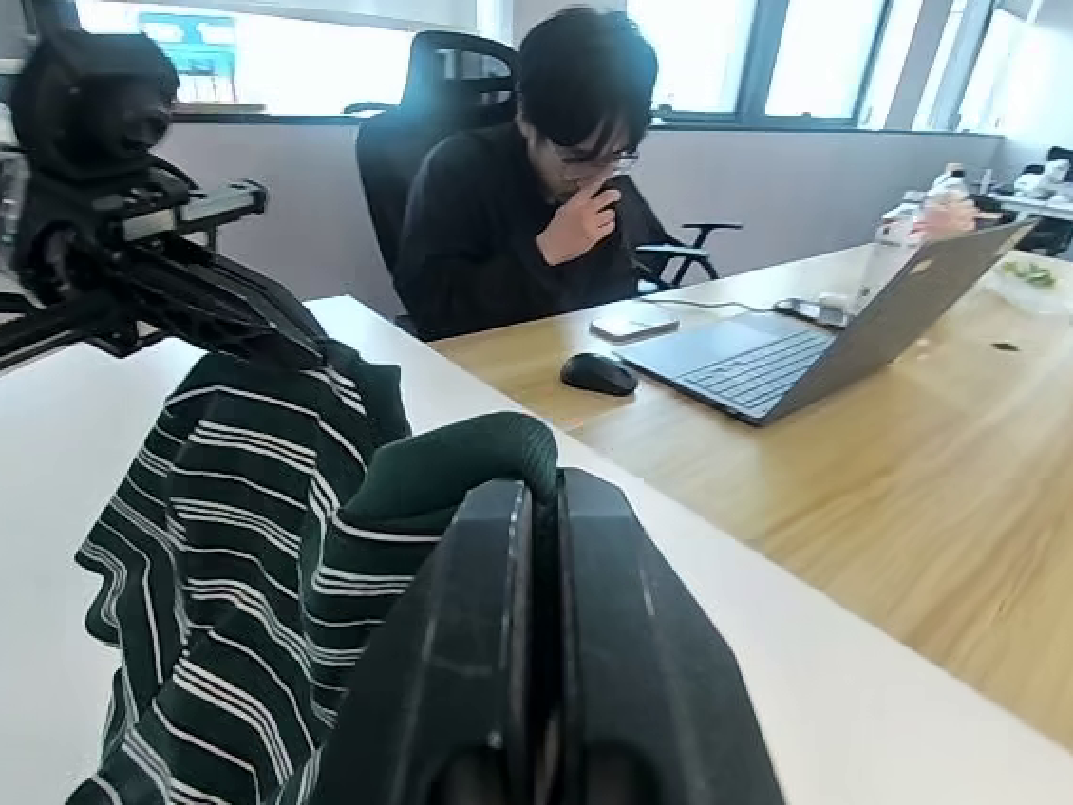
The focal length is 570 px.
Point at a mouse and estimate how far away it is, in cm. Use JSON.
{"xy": [601, 373], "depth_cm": 73.7}
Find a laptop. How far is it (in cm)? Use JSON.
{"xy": [760, 367], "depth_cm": 80.7}
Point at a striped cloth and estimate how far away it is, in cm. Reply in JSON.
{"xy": [253, 547], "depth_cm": 22.9}
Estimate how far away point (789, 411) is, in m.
0.69
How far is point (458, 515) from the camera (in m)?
0.08
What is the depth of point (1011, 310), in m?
1.23
